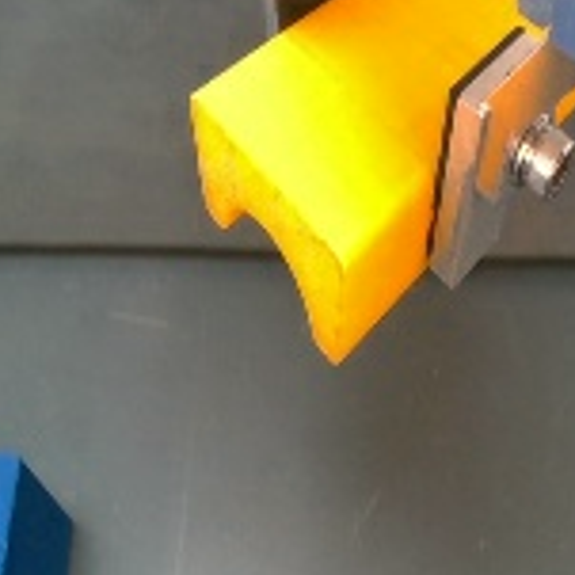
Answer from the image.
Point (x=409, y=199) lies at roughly 118 mm from the camera.
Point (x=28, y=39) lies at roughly 279 mm from the camera.
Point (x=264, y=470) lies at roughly 248 mm from the camera.
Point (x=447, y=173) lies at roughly 112 mm from the camera.
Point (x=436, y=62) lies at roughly 135 mm from the camera.
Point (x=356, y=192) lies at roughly 117 mm from the camera.
